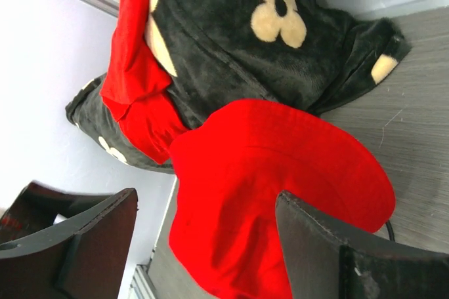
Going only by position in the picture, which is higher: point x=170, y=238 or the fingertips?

the fingertips

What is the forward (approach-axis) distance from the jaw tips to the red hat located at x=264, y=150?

approx. 8.8 cm

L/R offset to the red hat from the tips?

right 5.2 cm

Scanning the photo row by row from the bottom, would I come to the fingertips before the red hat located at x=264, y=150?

yes

